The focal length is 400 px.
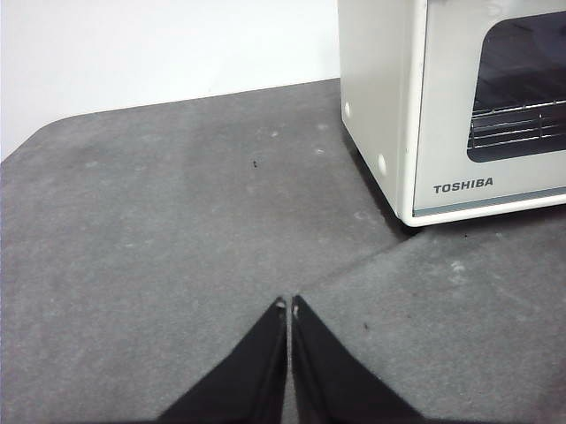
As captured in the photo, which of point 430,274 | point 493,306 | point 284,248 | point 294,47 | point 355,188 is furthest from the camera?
point 294,47

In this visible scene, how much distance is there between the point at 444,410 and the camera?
0.204 meters

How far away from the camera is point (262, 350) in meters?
0.086

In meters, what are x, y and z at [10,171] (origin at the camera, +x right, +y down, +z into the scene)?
(-0.354, -0.052, 0.511)

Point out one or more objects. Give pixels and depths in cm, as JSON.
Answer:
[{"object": "steamer", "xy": [451, 107], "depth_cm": 24.5}]

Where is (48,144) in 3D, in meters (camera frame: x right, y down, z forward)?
(-0.345, -0.098, 0.578)

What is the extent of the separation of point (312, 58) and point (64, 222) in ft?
1.466

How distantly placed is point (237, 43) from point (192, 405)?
2.083 feet

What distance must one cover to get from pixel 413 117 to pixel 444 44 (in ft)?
0.141

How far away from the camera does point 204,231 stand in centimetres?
35.6

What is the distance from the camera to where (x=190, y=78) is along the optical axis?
0.649m

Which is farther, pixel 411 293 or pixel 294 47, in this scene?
pixel 294 47

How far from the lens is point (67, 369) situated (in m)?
0.250

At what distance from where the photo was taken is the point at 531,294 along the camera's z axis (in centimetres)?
25.9

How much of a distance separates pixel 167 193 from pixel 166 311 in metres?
0.171

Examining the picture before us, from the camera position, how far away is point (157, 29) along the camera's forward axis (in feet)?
1.980

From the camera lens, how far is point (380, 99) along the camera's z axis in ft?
0.950
